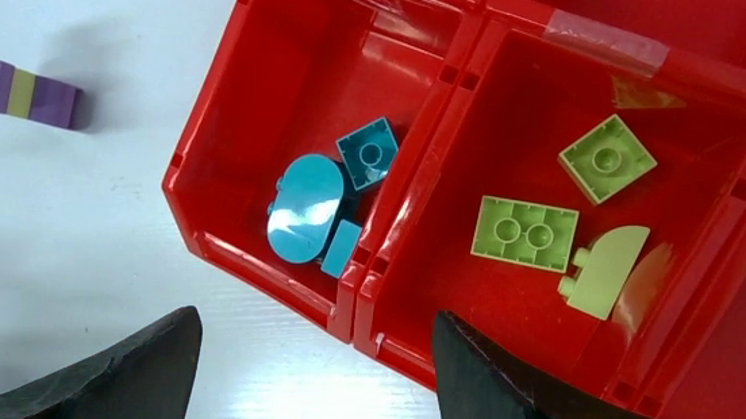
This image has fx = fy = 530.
The red tray at x=245, y=258 left of the gripper? True or false? Answer: true
From the fingertips, how far forward (along the gripper axis) is the red tray at x=245, y=258? Answer: ~4.4 inches
